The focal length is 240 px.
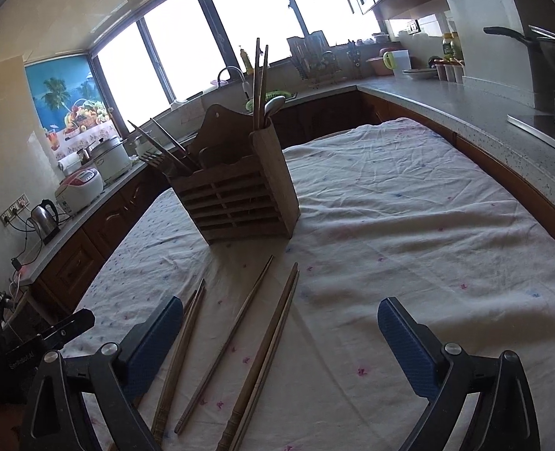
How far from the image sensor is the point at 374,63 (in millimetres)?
1261

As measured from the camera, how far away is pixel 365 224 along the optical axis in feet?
0.899

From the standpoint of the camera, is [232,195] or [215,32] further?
[215,32]

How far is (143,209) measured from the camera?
4.552 feet

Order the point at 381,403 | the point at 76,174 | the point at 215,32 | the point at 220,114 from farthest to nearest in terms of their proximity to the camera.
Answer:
the point at 215,32
the point at 76,174
the point at 220,114
the point at 381,403

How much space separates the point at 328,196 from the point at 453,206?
180 mm

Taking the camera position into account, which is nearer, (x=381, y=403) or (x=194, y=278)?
(x=381, y=403)

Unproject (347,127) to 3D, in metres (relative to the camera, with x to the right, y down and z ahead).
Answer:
(0.392, -0.549, 1.238)

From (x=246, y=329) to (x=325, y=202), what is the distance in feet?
0.693

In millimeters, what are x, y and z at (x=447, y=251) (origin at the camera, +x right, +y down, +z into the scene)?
(169, 25, 197)

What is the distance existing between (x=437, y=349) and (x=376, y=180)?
319 millimetres

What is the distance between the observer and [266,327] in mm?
210

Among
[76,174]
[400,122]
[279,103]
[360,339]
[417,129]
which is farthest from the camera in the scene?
[76,174]

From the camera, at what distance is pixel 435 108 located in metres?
0.400

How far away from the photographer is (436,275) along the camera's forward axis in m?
0.184

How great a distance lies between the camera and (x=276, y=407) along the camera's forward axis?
0.468 ft

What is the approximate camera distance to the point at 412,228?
240 mm

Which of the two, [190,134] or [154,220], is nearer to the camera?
[154,220]

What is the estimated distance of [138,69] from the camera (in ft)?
5.540

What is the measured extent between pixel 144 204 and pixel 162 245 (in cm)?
118.3

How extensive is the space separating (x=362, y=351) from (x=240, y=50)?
1967 millimetres

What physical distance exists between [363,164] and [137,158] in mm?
1938

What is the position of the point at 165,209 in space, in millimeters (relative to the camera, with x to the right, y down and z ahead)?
(-288, -41, 580)
